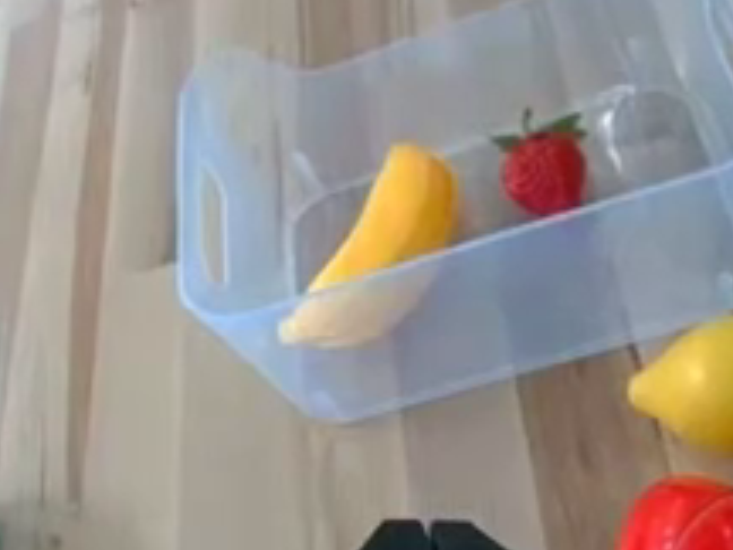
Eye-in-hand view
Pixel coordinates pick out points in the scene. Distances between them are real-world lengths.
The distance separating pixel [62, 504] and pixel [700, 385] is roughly 25.1 centimetres.
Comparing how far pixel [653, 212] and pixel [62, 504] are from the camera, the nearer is pixel [653, 212].
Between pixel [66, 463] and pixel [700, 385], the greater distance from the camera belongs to pixel [66, 463].
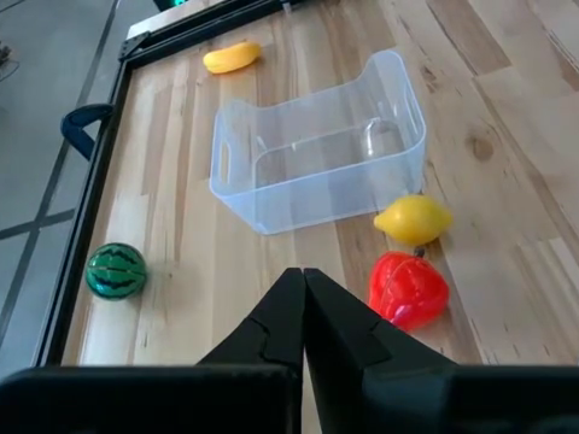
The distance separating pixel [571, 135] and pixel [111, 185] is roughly 54.5 centimetres.
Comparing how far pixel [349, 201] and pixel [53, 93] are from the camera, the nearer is pixel [349, 201].
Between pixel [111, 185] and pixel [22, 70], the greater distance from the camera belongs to pixel [22, 70].
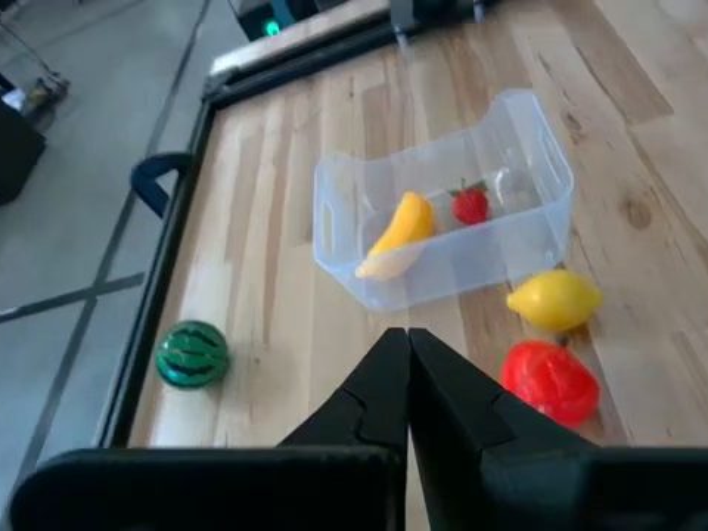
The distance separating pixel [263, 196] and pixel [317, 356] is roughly 24.3 centimetres.
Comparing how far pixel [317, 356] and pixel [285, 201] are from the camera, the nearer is pixel [317, 356].
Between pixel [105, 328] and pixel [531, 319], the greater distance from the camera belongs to pixel [105, 328].
